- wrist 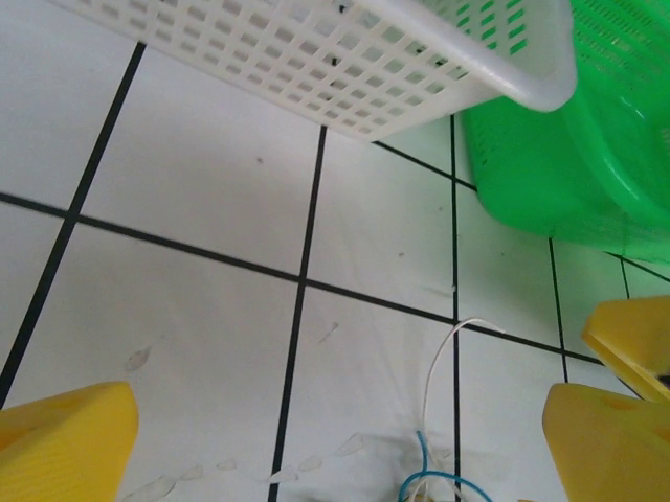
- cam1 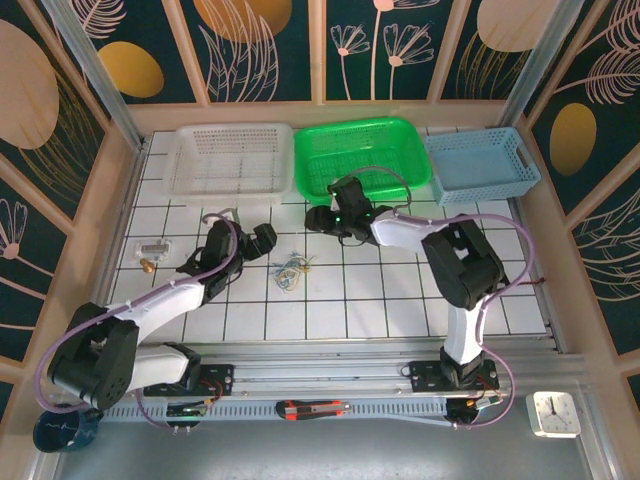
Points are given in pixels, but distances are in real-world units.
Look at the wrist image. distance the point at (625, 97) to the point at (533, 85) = 39.9 centimeters.
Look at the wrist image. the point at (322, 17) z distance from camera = 14.9 centimeters.
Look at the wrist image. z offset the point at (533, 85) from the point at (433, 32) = 2.1 centimeters.
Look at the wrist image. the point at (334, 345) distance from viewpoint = 19.8 centimeters.
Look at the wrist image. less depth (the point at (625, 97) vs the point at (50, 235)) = The point at (50, 235).
